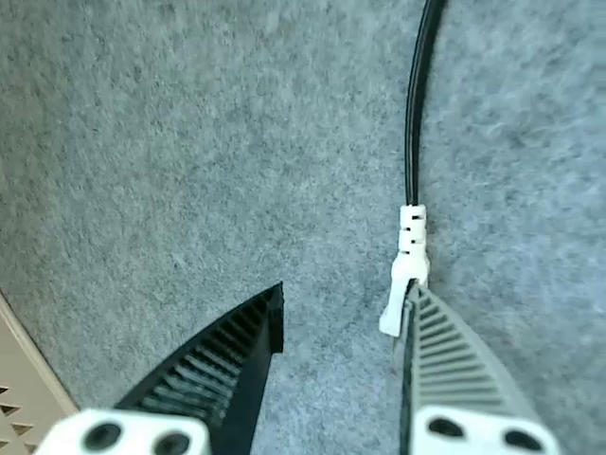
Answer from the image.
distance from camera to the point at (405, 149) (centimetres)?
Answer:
It's 13 cm away.
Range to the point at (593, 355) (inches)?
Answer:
About 5 in.
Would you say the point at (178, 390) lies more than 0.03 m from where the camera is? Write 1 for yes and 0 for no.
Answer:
1
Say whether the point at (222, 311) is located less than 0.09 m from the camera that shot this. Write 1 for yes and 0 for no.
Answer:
0
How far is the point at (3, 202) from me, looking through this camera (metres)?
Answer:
It's about 0.29 m away.
